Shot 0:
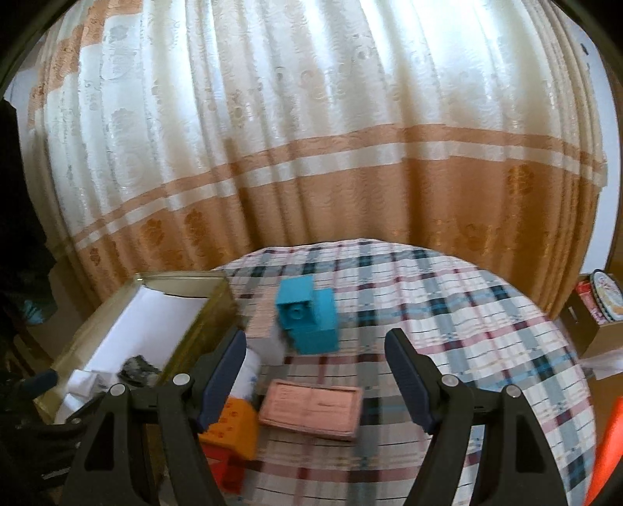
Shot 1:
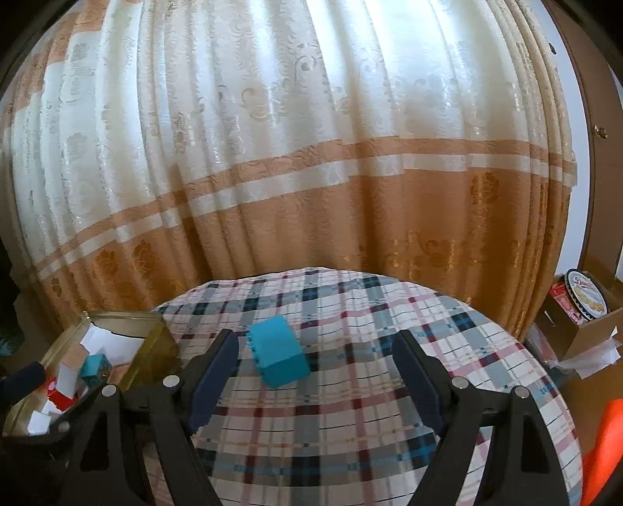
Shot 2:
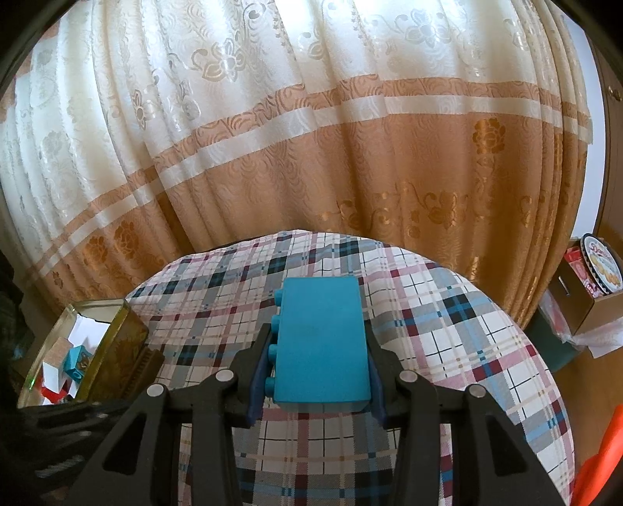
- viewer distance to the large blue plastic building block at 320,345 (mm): 96
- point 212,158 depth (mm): 301
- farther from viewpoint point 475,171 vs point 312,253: point 475,171
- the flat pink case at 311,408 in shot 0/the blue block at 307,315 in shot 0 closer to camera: flat pink case
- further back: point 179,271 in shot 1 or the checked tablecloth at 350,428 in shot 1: point 179,271 in shot 1
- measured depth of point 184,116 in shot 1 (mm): 315
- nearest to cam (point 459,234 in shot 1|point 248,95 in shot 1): point 248,95 in shot 1
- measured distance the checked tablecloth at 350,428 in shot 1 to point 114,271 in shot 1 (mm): 671
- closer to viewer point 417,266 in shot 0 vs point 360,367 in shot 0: point 360,367 in shot 0
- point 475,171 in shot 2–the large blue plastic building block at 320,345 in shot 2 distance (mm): 482
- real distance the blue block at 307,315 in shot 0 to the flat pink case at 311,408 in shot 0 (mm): 82
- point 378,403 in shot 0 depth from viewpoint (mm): 161
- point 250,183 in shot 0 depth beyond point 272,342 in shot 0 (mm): 244
